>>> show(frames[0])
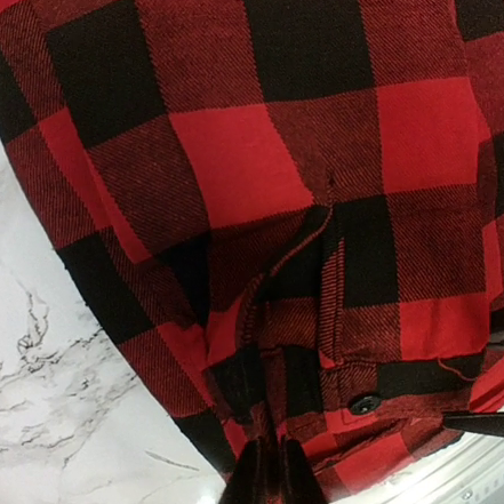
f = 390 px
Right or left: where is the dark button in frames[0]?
right
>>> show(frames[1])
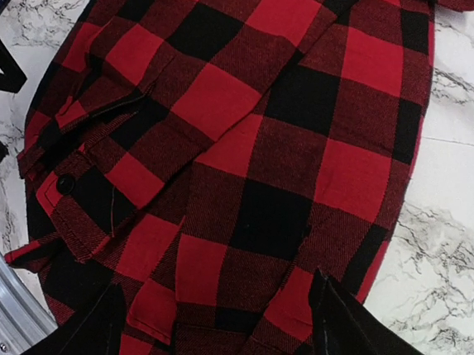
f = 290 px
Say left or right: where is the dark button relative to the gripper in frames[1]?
left
